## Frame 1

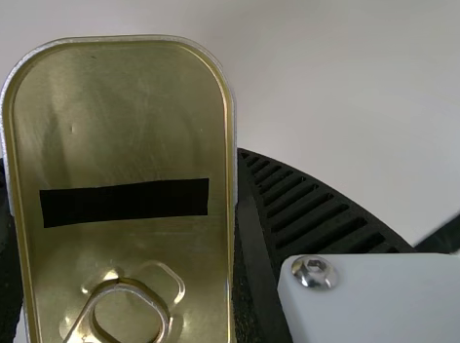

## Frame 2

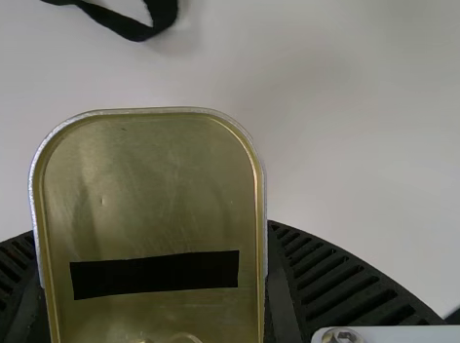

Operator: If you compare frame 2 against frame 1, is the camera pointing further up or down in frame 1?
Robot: Down.
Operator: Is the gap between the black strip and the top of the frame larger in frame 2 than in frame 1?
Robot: Yes.
